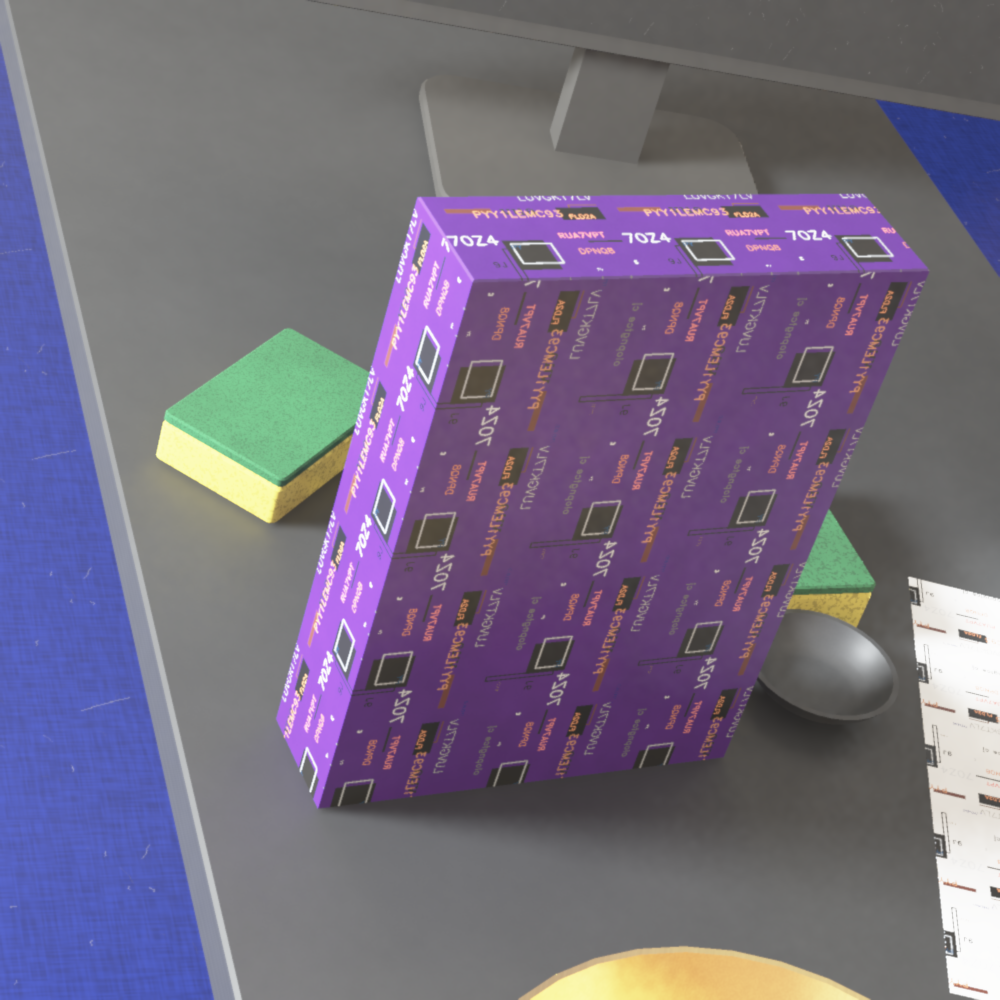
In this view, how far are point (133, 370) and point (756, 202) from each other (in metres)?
0.416

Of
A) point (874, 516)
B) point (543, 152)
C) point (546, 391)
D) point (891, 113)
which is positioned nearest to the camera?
point (546, 391)

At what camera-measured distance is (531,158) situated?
5.188ft

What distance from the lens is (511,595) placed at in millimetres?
1057

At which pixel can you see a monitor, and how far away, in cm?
(631, 68), 156.5 cm

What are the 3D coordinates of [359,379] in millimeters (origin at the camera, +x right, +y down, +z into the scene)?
(-73, -63, 1310)

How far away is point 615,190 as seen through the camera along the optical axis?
1576mm

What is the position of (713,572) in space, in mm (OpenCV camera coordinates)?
(94, 32, 1100)

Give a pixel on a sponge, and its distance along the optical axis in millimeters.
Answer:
(268, 425), 1259 millimeters

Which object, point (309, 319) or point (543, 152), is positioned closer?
point (309, 319)

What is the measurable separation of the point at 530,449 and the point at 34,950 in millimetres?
918

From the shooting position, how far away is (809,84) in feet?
5.171

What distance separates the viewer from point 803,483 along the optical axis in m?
1.084

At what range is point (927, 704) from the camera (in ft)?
4.153

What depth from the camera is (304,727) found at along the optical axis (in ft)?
3.634

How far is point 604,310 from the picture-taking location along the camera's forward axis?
0.969 metres

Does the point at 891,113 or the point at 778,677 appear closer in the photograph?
the point at 778,677

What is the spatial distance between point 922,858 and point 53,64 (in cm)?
74.2

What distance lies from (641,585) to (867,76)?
60.1 centimetres
